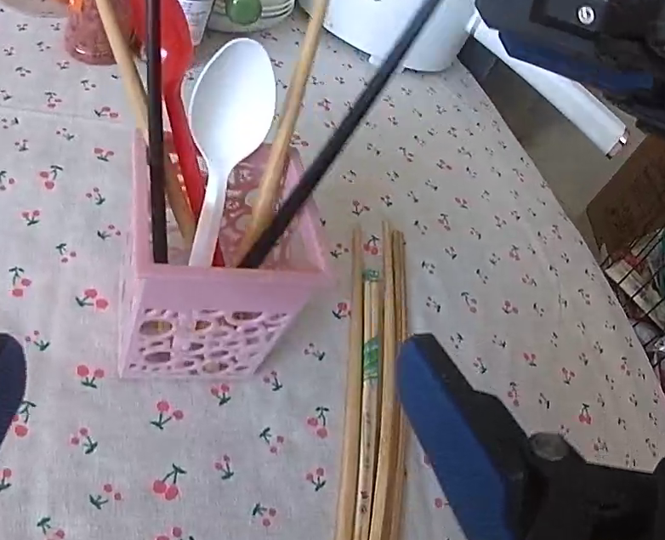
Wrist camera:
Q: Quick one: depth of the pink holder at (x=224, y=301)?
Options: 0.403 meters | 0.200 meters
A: 0.200 meters
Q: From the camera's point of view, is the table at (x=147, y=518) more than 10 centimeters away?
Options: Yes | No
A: Yes
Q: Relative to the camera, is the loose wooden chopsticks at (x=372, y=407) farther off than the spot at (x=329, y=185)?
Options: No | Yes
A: No
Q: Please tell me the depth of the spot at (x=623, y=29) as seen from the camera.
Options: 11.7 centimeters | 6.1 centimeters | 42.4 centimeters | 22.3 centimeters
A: 11.7 centimeters
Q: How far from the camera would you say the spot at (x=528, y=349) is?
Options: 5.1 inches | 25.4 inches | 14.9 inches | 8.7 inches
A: 14.9 inches
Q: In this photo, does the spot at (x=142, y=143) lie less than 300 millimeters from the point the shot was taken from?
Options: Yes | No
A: Yes
